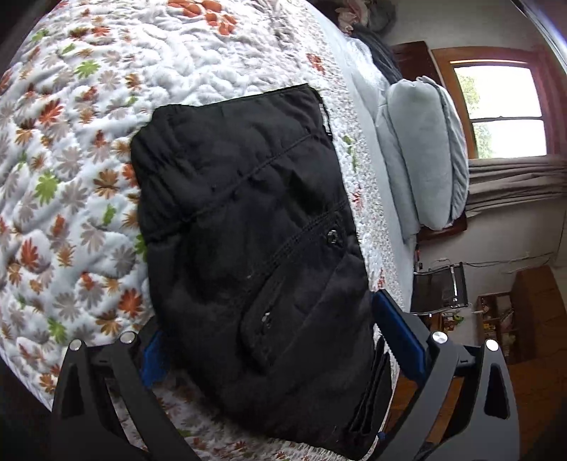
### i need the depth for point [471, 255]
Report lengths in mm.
1916

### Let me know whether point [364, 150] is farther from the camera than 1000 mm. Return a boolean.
false

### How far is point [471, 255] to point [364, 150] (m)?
2.480

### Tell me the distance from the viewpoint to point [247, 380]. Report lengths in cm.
8.8

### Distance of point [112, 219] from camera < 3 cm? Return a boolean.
false

